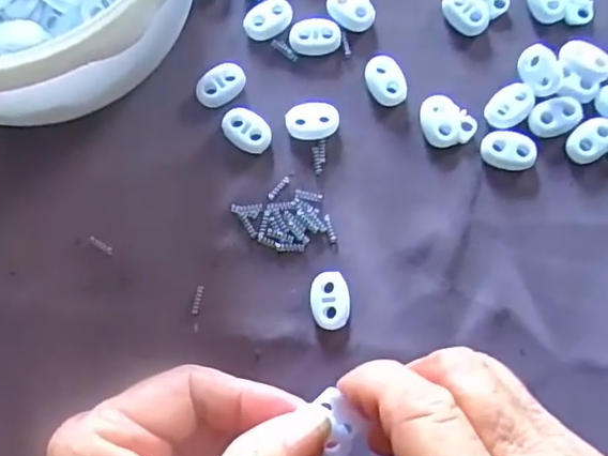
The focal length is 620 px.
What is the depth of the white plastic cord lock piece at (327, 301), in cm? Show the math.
Opposite edges: (330, 271), (330, 331)
Real size ≈ 2.4 cm
Size in pixels = 331 - 271 = 60 px
Depth = focal length * real size / size in pixels = 620 * 2.4 / 60 = 24.8 cm
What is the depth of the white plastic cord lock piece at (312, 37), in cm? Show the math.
Opposite edges: (288, 37), (341, 37)
Real size ≈ 2.3 cm
Size in pixels = 341 - 288 = 53 px
Depth = focal length * real size / size in pixels = 620 * 2.3 / 53 = 26.9 cm
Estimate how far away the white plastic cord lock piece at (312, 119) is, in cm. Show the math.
Opposite edges: (285, 121), (339, 121)
Real size ≈ 2.4 cm
Size in pixels = 339 - 285 = 54 px
Depth = focal length * real size / size in pixels = 620 * 2.4 / 54 = 27.6 cm
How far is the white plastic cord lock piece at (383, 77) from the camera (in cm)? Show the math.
Opposite edges: (384, 55), (384, 106)
Real size ≈ 2.2 cm
Size in pixels = 106 - 55 = 51 px
Depth = focal length * real size / size in pixels = 620 * 2.2 / 51 = 26.7 cm
